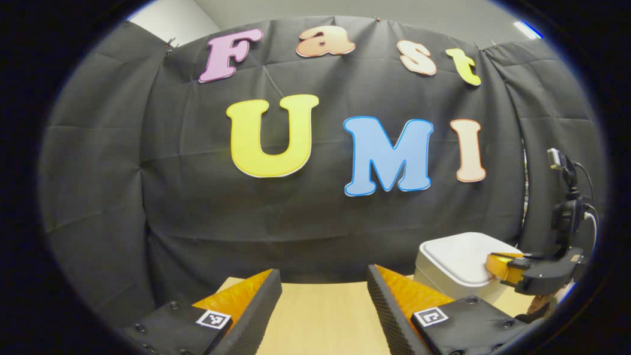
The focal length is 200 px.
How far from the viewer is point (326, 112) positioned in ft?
2.68

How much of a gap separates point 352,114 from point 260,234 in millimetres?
750

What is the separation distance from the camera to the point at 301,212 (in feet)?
2.69

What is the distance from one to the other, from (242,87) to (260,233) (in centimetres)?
79.9

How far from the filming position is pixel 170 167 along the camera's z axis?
775 mm

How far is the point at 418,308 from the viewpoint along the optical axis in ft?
0.23

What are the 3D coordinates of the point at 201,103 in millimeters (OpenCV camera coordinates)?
(-578, -427, 780)

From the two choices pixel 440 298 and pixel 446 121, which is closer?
pixel 440 298

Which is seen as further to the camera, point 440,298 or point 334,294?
point 334,294

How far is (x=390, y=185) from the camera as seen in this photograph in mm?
804

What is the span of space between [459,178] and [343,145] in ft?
2.08

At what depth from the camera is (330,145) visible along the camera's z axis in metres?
0.82

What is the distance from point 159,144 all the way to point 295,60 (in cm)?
87.0

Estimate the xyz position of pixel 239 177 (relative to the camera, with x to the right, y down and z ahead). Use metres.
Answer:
(-0.336, -0.002, 0.804)

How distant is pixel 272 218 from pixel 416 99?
96.6 centimetres

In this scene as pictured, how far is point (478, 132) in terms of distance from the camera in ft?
2.51

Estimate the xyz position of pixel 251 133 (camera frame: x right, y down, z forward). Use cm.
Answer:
(-28.4, -22.2, 80.1)

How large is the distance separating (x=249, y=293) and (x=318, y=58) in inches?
41.51

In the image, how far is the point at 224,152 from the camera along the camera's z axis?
79.6 cm

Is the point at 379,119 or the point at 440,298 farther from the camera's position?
the point at 379,119

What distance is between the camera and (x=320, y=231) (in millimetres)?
821
